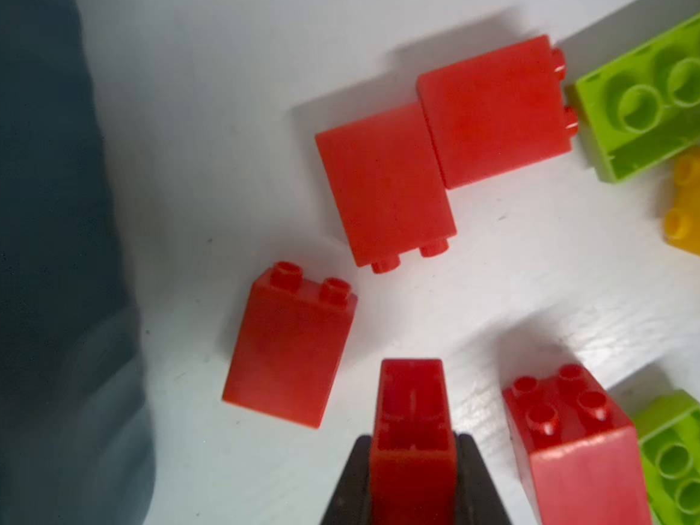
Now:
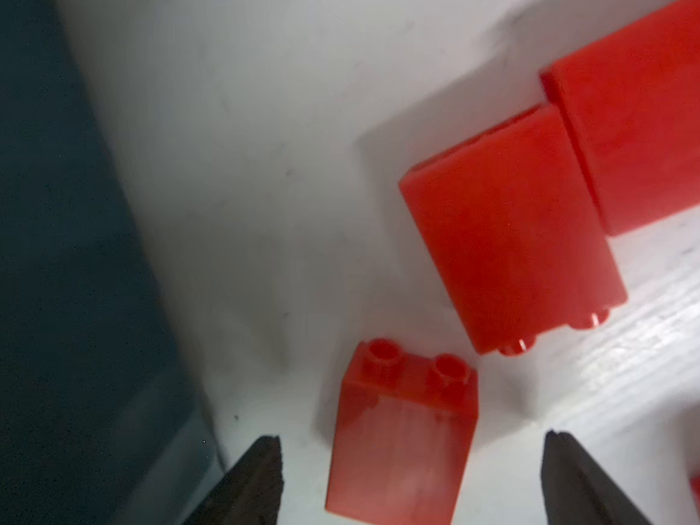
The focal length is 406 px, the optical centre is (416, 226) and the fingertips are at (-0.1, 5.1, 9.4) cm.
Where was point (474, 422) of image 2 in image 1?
[349, 320]
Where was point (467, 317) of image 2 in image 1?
[353, 238]
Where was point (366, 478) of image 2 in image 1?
[260, 370]
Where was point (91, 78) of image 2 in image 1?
[82, 24]
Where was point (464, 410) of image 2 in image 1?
[344, 316]
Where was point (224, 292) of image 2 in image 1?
[162, 217]
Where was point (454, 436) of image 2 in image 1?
[334, 334]
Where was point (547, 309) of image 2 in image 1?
[406, 236]
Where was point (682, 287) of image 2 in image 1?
[497, 244]
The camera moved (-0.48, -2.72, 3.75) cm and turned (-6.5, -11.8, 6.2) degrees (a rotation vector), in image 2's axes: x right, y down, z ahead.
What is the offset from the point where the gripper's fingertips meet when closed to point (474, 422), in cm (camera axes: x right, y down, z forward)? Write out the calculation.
In image 1: (349, 320)
Lens distortion: small
With the camera's turn undone = (349, 320) rotated by (6.5, 11.8, -6.2) degrees = (441, 274)
Shift in y = 274 - 422 = -148 px
Pixels from centre = 274 - 226 = 48 px
Depth = (focal length · move down - pixels from centre · move ahead) / shift = (406 · (-2.72) - 48 · 3.75) / (-148) = (-1104.32 - 180) / (-148) = -1284.32 / (-148) = 8.7 cm
Right of the camera ≈ 1.2 cm
Down from the camera ≈ 3.9 cm
From the fingertips = (right, down, depth) - fingertips = (1.2, 3.9, 8.7) - (-0.1, 5.1, 9.4) = (1.3, -1.2, -0.7) cm
Between the fingers? maybe
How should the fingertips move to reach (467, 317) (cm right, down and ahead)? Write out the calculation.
In image 1: (353, 238)
Lens distortion: small
With the camera's turn undone = (353, 238) rotated by (6.5, 11.8, -6.2) degrees = (436, 194)
Shift in y = 194 - 317 = -123 px
Pixels from centre = 194 - 226 = -32 px
Depth = (focal length · move down - pixels from centre · move ahead) / shift = (406 · (-2.72) - (-32) · 3.75) / (-123) = (-1104.32 - (-120)) / (-123) = -984.32 / (-123) = 8.0 cm
Right of the camera = (x - centre x) · depth / focal length = (467 - 416) · 8.0 / 406 = 1.0 cm
Down from the camera = (y - centre y) · depth / focal length = (317 - 226) · 8.0 / 406 = 1.8 cm
From the fingertips = (right, down, depth) - fingertips = (1.0, 1.8, 8.0) - (-0.1, 5.1, 9.4) = (1.1, -3.3, -1.4) cm
Between the fingers? no
